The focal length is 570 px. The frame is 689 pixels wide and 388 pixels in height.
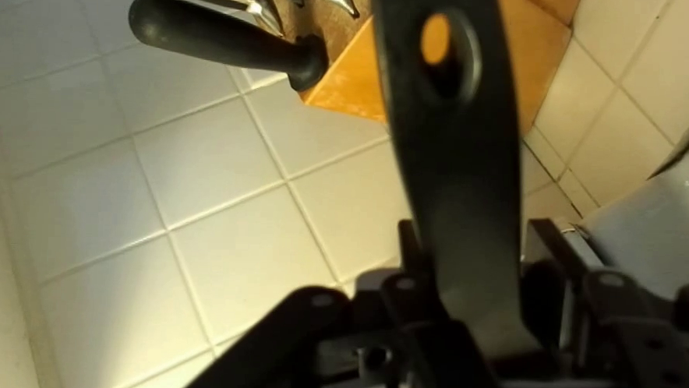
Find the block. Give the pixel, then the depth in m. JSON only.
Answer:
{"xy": [354, 83], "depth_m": 0.367}

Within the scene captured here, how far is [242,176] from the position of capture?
0.567m

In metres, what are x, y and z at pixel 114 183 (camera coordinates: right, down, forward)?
(-0.220, -0.010, 0.563)

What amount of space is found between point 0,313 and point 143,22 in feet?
1.076

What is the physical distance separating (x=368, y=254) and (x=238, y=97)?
224 mm

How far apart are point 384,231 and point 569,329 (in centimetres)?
40.5

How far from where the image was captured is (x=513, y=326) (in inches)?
5.17

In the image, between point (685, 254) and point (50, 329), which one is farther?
point (50, 329)

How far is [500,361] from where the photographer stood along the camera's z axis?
5.27 inches

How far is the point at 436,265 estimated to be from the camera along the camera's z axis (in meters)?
0.126

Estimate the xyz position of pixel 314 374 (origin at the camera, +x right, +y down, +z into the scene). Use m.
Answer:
(-0.006, 0.037, 0.117)

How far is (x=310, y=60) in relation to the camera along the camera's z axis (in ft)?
1.133

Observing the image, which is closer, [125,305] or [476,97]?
[476,97]

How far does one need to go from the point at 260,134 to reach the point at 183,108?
87 mm

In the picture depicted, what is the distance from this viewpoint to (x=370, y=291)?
0.432 feet

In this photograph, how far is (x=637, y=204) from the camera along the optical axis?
42.3 cm

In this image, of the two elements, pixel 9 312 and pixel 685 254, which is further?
pixel 9 312

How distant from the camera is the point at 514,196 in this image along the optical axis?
0.395 ft
